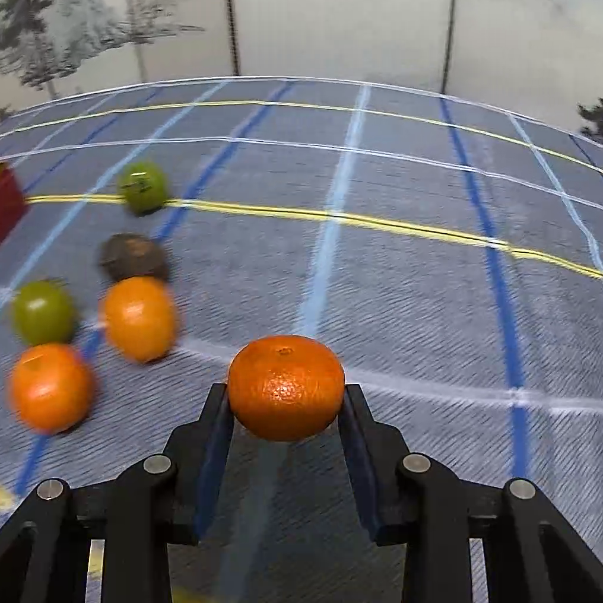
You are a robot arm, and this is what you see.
Where is the orange fruit located at (285, 383) relative to the dark brown fruit located at (126, 254) in the image, left or right? Answer in JSON.

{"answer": "right"}

Toward which side of the image, left or right, must the green fruit located at (44, 308) move to be horizontally centred? Answer in JSON.

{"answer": "right"}

Is the orange fruit located at (285, 383) thinner than 0.083 meters in width? Answer in JSON.

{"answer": true}

